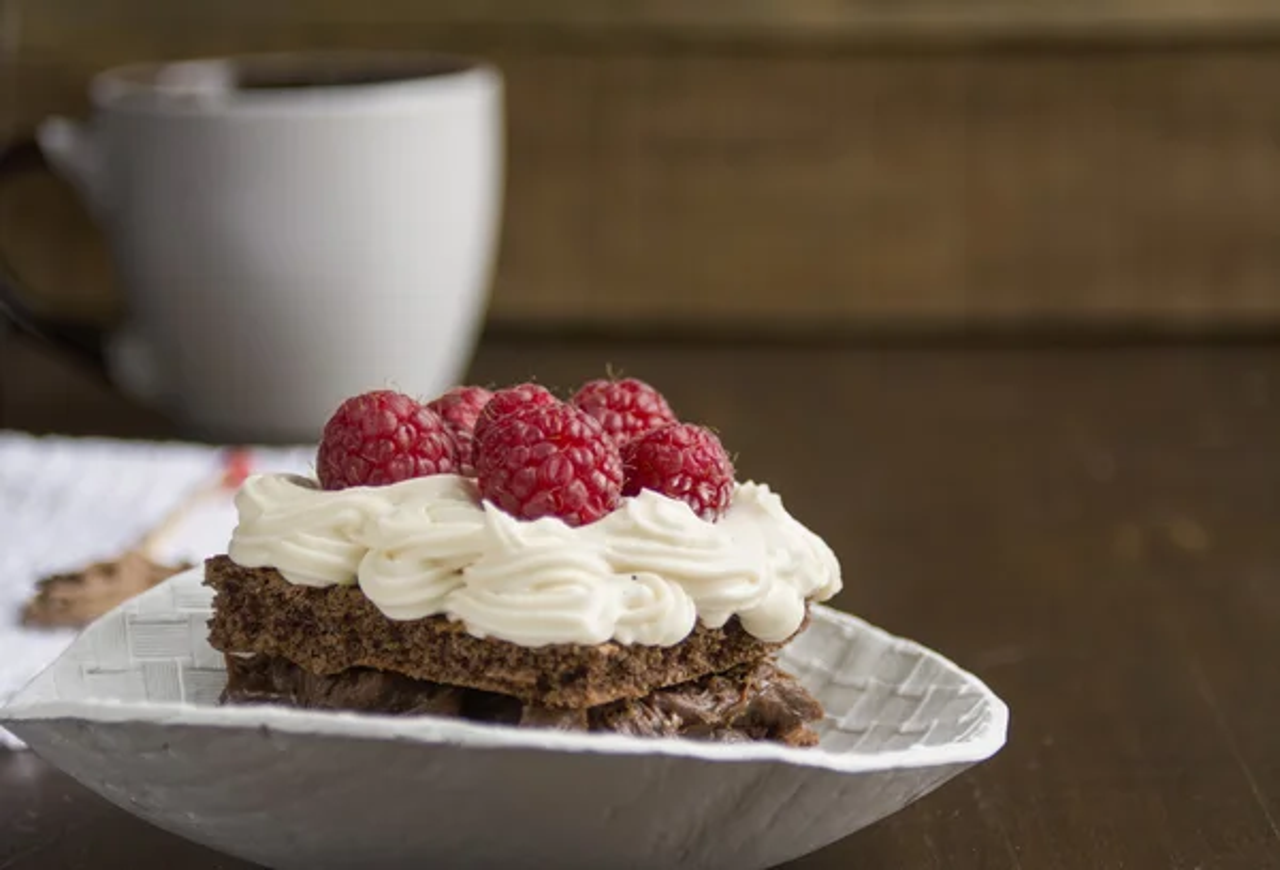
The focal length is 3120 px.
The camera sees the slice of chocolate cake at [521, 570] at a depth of 16.2 inches.
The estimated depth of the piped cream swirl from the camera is 16.2 inches.
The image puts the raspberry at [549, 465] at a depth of 16.5 inches.
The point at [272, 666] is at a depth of 17.3 inches.
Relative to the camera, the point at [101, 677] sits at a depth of 17.1 inches.
